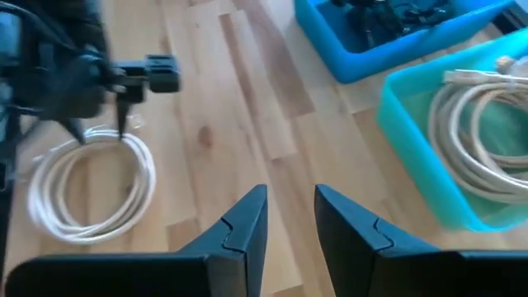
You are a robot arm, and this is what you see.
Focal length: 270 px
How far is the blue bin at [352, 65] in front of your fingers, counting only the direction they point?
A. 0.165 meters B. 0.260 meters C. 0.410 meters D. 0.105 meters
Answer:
B.
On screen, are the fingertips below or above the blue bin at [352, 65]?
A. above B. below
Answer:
B.
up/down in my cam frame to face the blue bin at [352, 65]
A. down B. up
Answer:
B.
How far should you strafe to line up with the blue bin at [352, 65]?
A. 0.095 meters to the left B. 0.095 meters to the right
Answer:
B.
